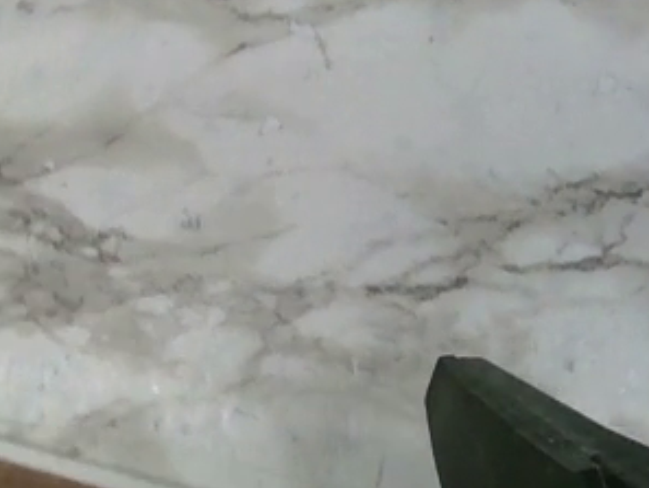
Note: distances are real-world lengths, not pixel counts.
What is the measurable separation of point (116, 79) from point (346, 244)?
10.1cm

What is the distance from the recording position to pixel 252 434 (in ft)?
0.965

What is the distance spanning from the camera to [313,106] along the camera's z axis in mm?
311

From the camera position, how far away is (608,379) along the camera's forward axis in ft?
0.921

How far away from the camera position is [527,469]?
11.2 centimetres

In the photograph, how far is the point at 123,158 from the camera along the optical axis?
319 mm

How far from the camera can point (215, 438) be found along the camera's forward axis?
29.6cm

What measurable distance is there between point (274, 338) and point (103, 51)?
119mm

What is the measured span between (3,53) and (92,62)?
37 mm

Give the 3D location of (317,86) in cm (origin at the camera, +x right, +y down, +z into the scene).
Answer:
(-0.3, -5.1, 31.3)

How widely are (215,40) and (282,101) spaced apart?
3.4 centimetres

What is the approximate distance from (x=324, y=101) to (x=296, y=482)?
12.1cm

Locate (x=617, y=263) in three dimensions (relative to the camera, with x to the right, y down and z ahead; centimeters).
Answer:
(8.3, 0.6, 28.7)

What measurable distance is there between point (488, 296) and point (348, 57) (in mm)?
89

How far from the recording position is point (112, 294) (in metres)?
0.311

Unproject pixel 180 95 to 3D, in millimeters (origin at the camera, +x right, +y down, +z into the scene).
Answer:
(-50, -51, 320)

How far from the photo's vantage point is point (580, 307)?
0.938 feet

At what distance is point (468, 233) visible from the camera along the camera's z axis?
29.5cm
